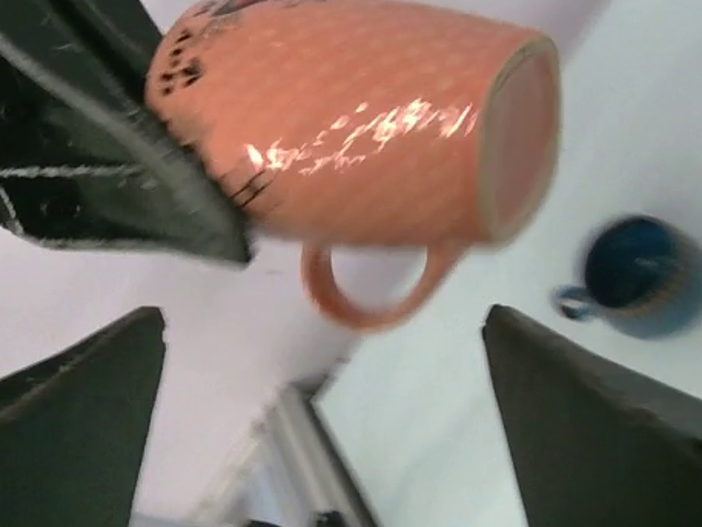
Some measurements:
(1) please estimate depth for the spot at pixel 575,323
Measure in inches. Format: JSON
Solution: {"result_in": 20.1}
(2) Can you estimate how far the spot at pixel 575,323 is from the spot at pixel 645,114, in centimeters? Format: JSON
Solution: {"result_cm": 20.5}
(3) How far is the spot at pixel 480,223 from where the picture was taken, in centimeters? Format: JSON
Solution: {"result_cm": 12.0}
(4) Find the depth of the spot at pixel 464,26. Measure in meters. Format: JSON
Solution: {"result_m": 0.123}
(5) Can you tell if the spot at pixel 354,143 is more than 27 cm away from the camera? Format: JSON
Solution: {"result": false}
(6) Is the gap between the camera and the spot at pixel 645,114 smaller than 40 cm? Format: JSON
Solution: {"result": false}
